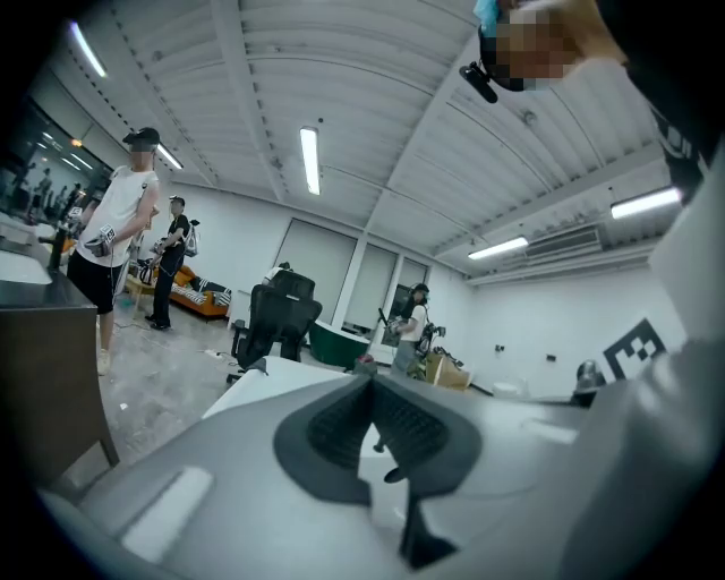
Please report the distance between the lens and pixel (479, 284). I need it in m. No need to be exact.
3.92 m.
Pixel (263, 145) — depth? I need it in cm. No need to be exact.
166 cm.
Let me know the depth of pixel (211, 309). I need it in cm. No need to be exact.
232 cm.
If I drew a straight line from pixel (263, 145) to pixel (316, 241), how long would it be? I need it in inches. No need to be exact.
80 in.
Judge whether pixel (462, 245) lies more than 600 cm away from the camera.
Nope.
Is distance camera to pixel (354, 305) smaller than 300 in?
Yep.
